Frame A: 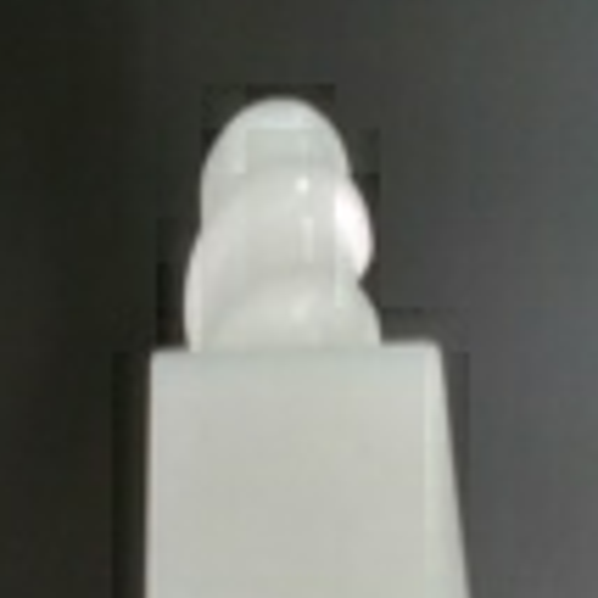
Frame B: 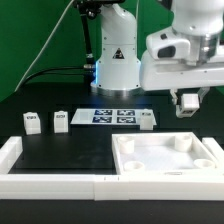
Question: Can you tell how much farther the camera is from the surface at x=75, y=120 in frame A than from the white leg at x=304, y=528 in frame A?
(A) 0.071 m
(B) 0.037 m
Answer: A

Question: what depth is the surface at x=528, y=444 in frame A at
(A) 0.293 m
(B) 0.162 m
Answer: B

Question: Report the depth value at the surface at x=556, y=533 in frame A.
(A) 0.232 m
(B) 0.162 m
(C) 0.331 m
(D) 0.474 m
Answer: B

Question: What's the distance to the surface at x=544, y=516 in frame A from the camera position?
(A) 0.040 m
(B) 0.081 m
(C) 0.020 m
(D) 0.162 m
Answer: D

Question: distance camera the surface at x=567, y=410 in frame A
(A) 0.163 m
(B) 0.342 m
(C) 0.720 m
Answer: A

